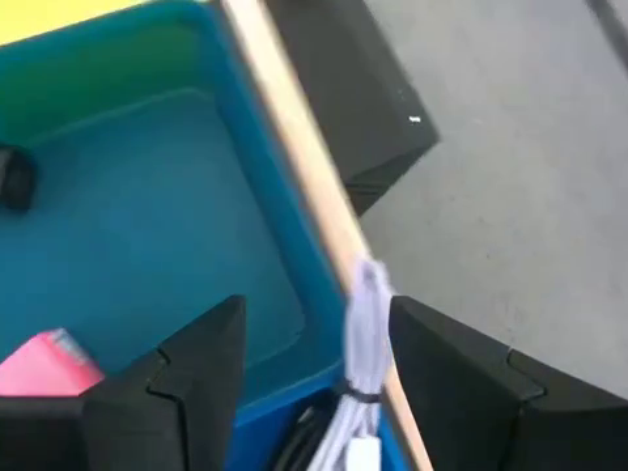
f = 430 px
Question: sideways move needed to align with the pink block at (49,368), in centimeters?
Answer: Close to 11.3 cm to the left.

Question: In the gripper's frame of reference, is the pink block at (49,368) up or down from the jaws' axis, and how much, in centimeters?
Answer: It's 6.5 cm down in the gripper's frame.

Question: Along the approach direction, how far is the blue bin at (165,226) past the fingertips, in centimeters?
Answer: Close to 13.1 cm.

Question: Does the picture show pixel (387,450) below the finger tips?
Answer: Yes.

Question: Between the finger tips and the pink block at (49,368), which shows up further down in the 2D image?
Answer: In the 2D image, the pink block at (49,368) appears further down.

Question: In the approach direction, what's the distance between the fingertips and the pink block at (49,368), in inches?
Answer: About 2.4 in, forward only.

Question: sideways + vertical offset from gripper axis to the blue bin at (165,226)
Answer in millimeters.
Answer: Move the gripper 75 mm to the left and 23 mm down.

